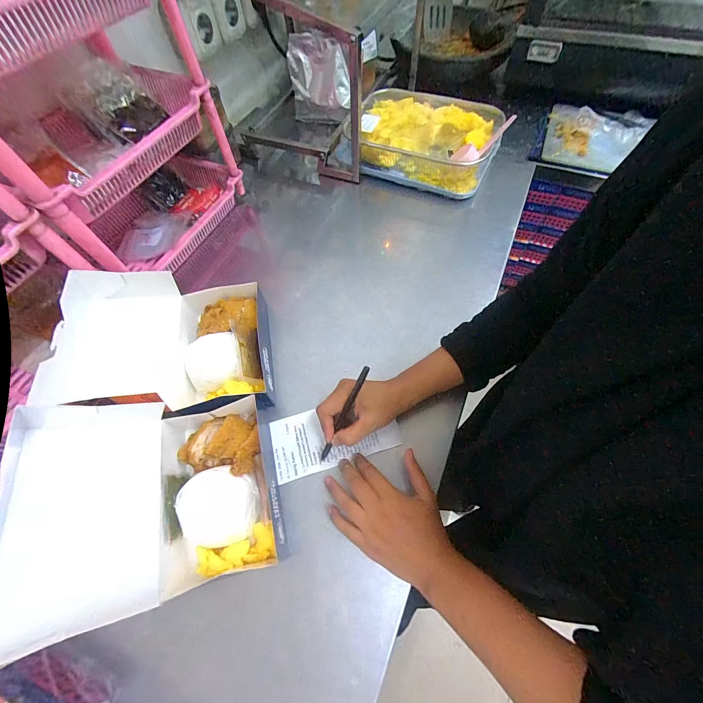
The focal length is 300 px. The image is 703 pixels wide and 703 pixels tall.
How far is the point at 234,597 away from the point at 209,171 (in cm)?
69.4

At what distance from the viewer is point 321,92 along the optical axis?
69.8cm

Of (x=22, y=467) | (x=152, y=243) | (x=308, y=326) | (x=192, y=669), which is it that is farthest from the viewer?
(x=152, y=243)

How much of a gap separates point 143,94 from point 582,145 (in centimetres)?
83.7

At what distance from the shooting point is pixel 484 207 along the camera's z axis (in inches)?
23.37

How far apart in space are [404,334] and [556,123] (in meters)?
0.68

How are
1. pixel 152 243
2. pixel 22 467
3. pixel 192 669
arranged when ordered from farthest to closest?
pixel 152 243 → pixel 192 669 → pixel 22 467

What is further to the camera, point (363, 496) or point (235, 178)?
point (235, 178)

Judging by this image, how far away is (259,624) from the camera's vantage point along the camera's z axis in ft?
1.05

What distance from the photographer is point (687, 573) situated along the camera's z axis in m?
0.27

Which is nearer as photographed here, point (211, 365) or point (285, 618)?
point (285, 618)

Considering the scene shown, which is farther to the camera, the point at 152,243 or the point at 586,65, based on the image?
the point at 586,65

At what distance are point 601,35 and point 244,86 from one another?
0.79 m

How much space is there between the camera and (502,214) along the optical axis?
1.902 ft

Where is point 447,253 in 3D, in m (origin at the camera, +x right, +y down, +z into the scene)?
(0.171, -0.174, 0.539)

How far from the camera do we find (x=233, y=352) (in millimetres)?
392

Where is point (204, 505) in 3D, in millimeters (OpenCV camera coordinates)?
(-157, 164, 323)

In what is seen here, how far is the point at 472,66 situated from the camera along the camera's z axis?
2.522 ft

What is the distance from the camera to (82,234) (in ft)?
1.23

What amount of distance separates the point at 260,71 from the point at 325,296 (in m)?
0.69

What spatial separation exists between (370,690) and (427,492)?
0.594 feet

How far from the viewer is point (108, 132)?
456 mm

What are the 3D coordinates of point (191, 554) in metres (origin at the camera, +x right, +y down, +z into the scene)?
(-0.168, 0.212, 0.317)
